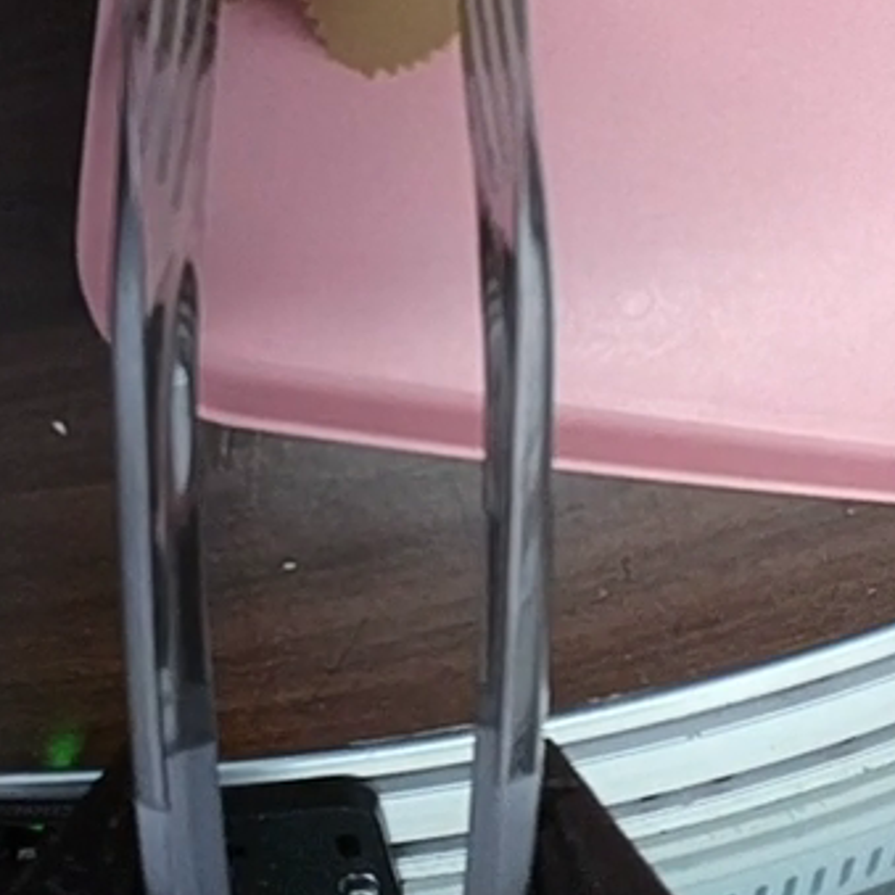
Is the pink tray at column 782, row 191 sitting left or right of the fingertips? Easy: right.
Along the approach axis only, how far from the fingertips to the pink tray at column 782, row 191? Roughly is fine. I'd say 0.10 m.
